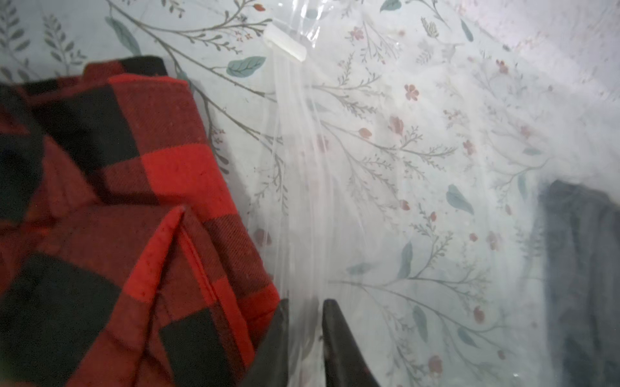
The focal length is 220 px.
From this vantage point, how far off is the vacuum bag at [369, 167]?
Close to 17.1 centimeters.
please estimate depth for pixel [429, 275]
Roughly 16.4 centimeters from the viewpoint.
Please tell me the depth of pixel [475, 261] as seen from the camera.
Looks like 17.9 centimeters.
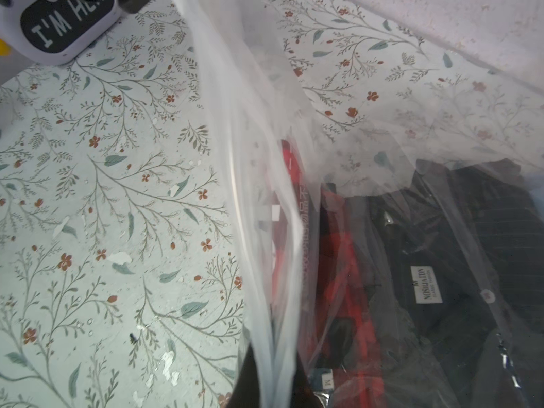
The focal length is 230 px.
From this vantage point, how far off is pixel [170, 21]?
Close to 41.6 centimeters.
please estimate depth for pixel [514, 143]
Roughly 28.9 centimeters from the viewpoint.
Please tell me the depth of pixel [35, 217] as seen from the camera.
Looks like 30.8 centimeters.
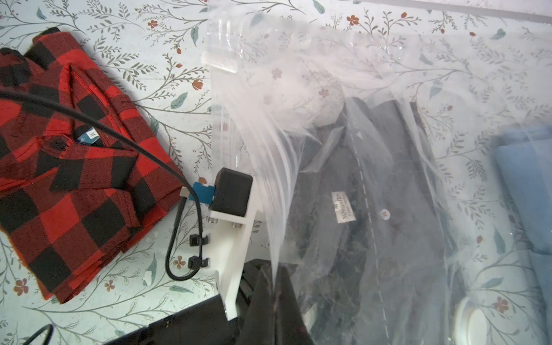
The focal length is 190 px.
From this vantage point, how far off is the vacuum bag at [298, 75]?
Close to 27.7 centimeters.
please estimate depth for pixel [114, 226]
Roughly 22.2 centimeters from the viewpoint.
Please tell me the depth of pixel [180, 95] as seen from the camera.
Looks like 28.3 centimeters.
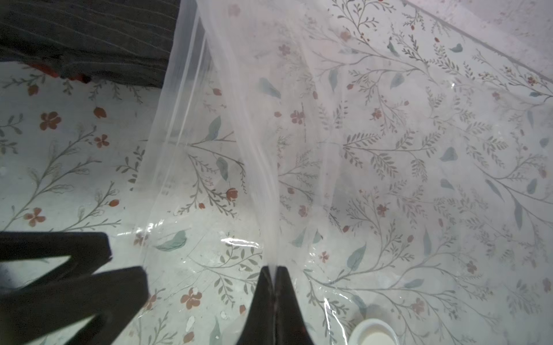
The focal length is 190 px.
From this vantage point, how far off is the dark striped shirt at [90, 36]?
Close to 14.8 centimeters.
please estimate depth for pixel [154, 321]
Roughly 16.9 centimeters from the viewpoint.
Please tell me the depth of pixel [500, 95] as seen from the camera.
Looks like 30.5 centimeters.
